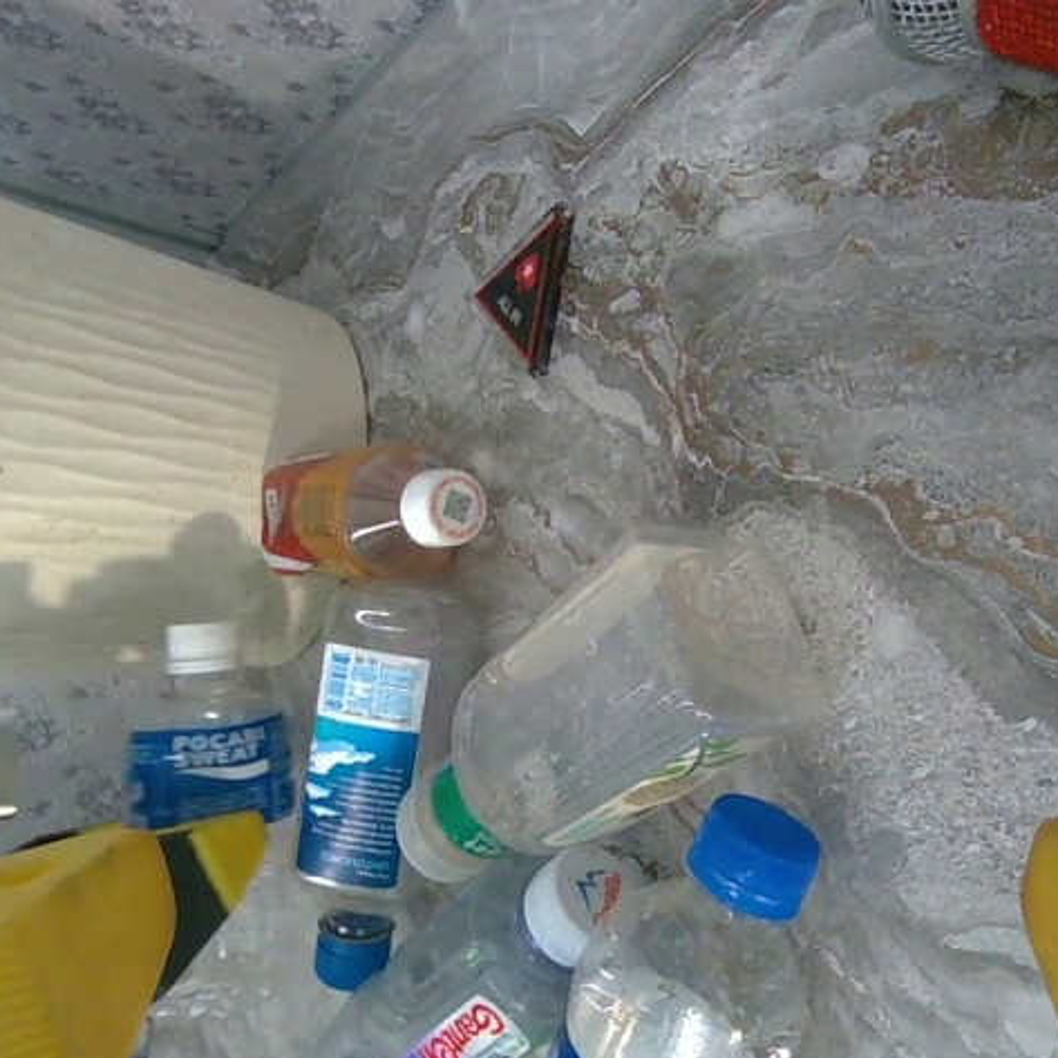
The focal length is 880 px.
What's the blue cap located at column 752, row 855's width (cm)?
Answer: 2.9 centimetres
Tell me the distance from the camera to the blue cap located at column 752, row 855. Measure in cm.
Answer: 20.9 centimetres
